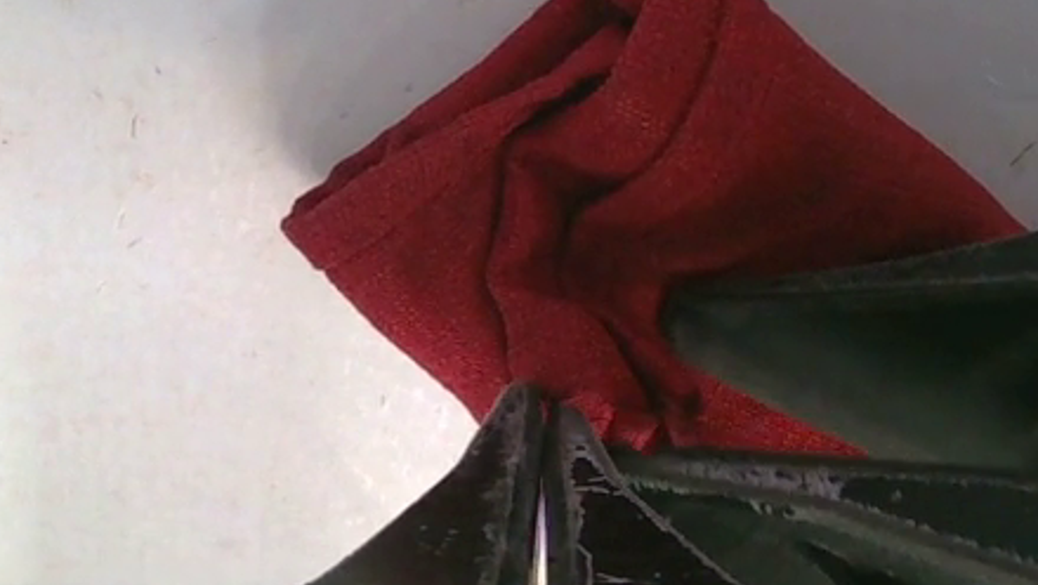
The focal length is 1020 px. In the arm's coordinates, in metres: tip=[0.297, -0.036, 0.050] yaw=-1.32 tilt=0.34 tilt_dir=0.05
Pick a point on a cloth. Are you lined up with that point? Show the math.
Cloth: pixel (654, 152)
Going straight down, the gripper lands at: (526, 284)
Gap right in the image ≈ 0.016 m
Gap up in the image ≈ 0.039 m
Image right, in the arm's axes = (cos(yaw), sin(yaw)) = (cos(-1.32), sin(-1.32)) = (0.248, -0.969)
Image up, in the arm's axes = (-sin(yaw), cos(yaw)) = (0.969, 0.248)
Move = gap right × image right + gap up × image up = 0.016 × (0.248, -0.969) + 0.039 × (0.969, 0.248) = (0.042, -0.006) m
New position = tip + move = (0.297, -0.036) + (0.042, -0.006) = (0.339, -0.042) m
Length of the move = √(0.042² + (-0.006)²) = 0.042 m
Lined up (within 0.02 m)? 0.042 ≥ 0.02, so no
